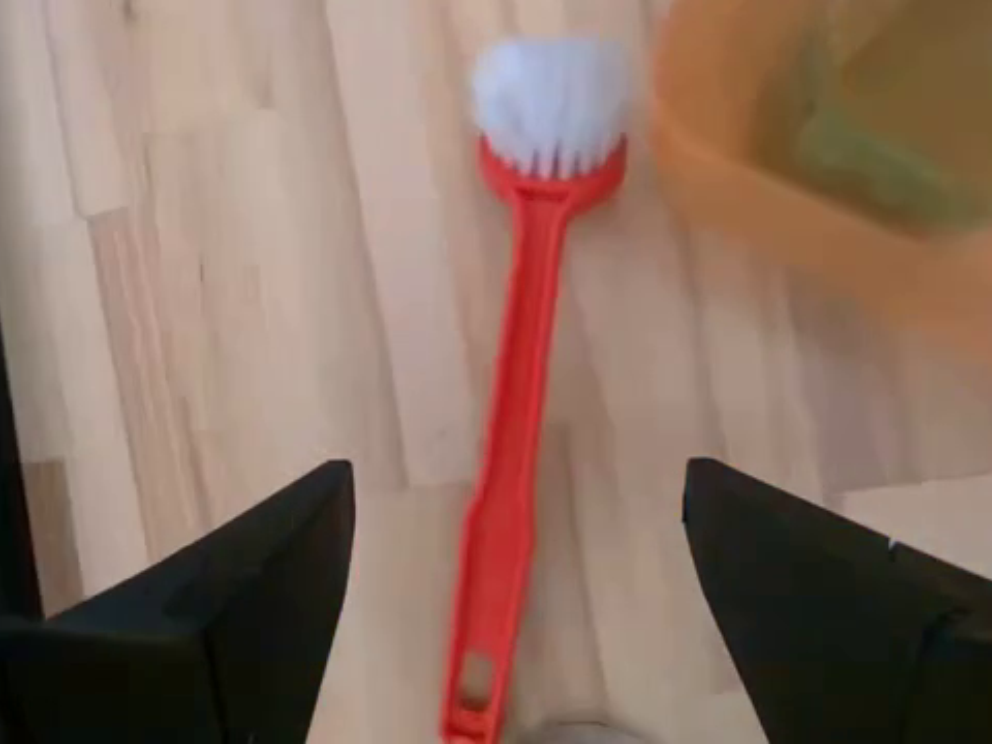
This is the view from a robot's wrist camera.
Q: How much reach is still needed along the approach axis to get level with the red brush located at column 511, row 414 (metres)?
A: 0.069 metres
